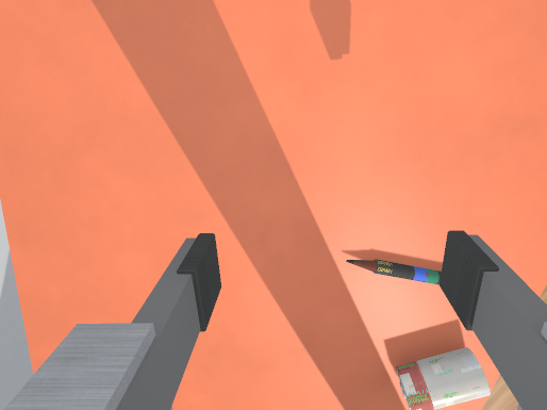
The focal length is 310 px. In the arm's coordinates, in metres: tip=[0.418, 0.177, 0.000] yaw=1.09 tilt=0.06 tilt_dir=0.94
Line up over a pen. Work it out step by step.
Pen: at (399, 271)
Spot straight below the gripper: (311, 183)
Gap right in the image: about 0.061 m
Gap up in the image: about -0.066 m
Image right, in the arm's axes = (cos(yaw), sin(yaw)) = (cos(1.09), sin(1.09)) = (0.462, 0.887)
Image up, in the arm's axes = (-sin(yaw), cos(yaw)) = (-0.887, 0.462)
Move = gap right * image right + gap up * image up = 0.061 * (0.462, 0.887) + (-0.066) * (-0.887, 0.462) = (0.087, 0.024) m
Target = tip + move = (0.418, 0.177) + (0.087, 0.024) = (0.505, 0.201) m
Length of the move = sqrt(0.087^2 + 0.024^2) = 0.090 m
Lined up to begin with (within 0.02 m)? 0.090 >= 0.02, so no
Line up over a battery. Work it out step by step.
Battery: at (442, 380)
Spot straight below the gripper: (311, 183)
Gap right in the image: about 0.095 m
Gap up in the image: about -0.157 m
Image right, in the arm's axes = (cos(yaw), sin(yaw)) = (cos(1.09), sin(1.09)) = (0.462, 0.887)
Image up, in the arm's axes = (-sin(yaw), cos(yaw)) = (-0.887, 0.462)
Move = gap right * image right + gap up * image up = 0.095 * (0.462, 0.887) + (-0.157) * (-0.887, 0.462) = (0.183, 0.012) m
Target = tip + move = (0.418, 0.177) + (0.183, 0.012) = (0.601, 0.189) m
Length of the move = sqrt(0.183^2 + 0.012^2) = 0.183 m
Lined up to begin with (within 0.02 m)? 0.183 >= 0.02, so no
